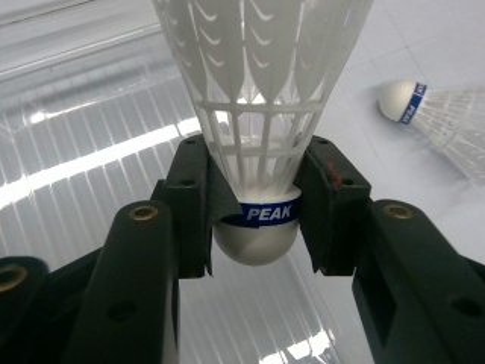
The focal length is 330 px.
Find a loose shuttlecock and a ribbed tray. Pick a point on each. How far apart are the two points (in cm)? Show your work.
Loose shuttlecock: at (461, 120), depth ~ 18.3 cm
Ribbed tray: at (67, 152), depth ~ 19.2 cm
Difference in the image plane ~ 22.6 cm
Depth difference = 19.2 - 18.3 = 0.9 cm
Straight-line distance = sqrt(difference in the image plane**2 + depth difference**2) = sqrt(22.6**2 + 0.9**2) = 22.6 cm
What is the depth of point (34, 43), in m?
0.203
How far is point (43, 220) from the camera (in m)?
0.183
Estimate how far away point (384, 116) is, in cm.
21.8
